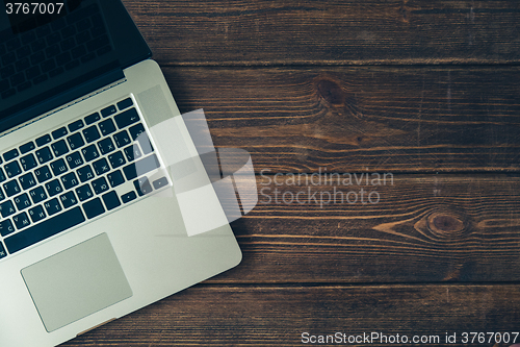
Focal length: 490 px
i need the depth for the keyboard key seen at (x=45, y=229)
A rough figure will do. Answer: 539 millimetres.
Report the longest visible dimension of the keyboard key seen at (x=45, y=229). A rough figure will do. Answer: 92 millimetres.
